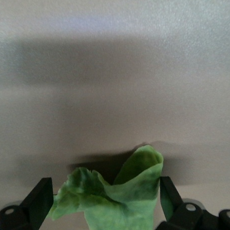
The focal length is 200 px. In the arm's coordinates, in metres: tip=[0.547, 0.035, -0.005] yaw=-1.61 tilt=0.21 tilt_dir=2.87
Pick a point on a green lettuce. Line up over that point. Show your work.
Green lettuce: pixel (115, 197)
Where the gripper would land: (106, 180)
Gap right in the image ≈ 0.010 m
Gap up in the image ≈ 0.008 m (measured in the arm's xy plane; from this camera angle, the point appears below the landing spot)
Image right, in the arm's axes = (cos(yaw), sin(yaw)) = (cos(-1.61), sin(-1.61)) = (-0.039, -0.999)
Image up, in the arm's axes = (-sin(yaw), cos(yaw)) = (0.999, -0.039)
Move = gap right × image right + gap up × image up = 0.010 × (-0.039, -0.999) + 0.008 × (0.999, -0.039) = (0.008, -0.010) m
Goal = tip + move = (0.547, 0.035) + (0.008, -0.010) = (0.555, 0.025) m
Length of the move = √(0.008² + (-0.010)²) = 0.013 m
Lined up before moving (within 0.02 m)? 0.013 < 0.02, so yes
